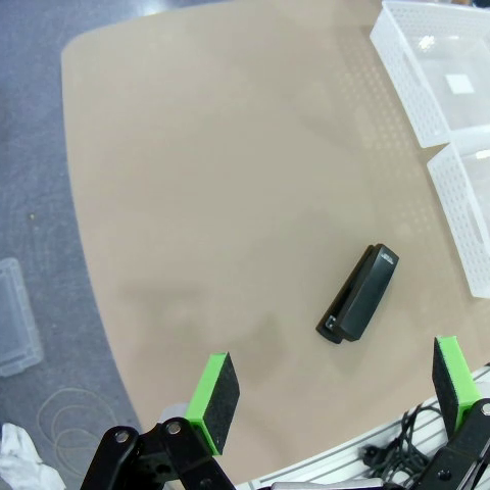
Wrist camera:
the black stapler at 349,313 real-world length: 12.0 cm.
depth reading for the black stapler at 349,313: 36.9 cm.
